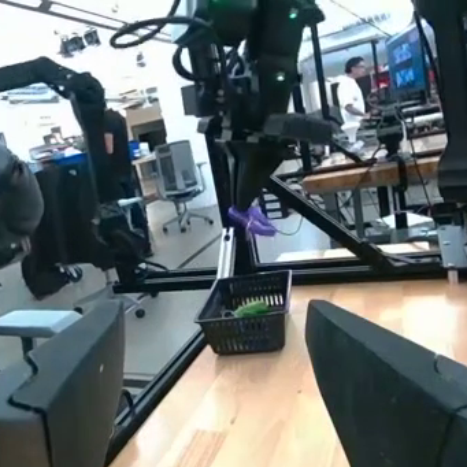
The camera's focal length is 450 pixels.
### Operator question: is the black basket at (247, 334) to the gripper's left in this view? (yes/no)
no

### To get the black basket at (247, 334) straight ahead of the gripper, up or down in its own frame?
down

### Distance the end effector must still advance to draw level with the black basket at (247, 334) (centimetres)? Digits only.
35.5

